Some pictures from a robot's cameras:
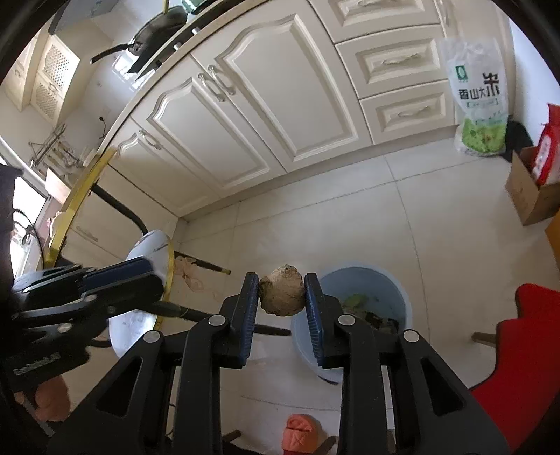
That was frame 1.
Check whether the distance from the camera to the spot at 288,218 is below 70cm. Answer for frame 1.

No.

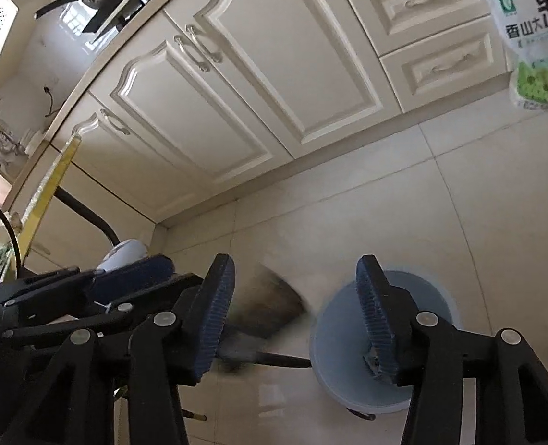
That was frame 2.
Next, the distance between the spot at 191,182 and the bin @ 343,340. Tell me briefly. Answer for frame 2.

Somewhere around 84.4cm.

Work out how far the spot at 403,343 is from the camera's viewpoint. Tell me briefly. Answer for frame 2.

Approximately 7.2cm.

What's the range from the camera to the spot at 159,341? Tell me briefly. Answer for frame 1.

Somewhere near 6.3cm.

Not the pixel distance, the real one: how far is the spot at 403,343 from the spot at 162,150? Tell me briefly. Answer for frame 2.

About 105.3cm apart.

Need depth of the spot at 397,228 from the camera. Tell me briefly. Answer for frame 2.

Somewhere near 75.2cm.

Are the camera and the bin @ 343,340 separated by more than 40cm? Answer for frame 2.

Yes.

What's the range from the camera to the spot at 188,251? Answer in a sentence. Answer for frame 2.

I'd say 124.9cm.

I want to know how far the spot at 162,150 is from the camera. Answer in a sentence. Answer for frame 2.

I'd estimate 98.7cm.

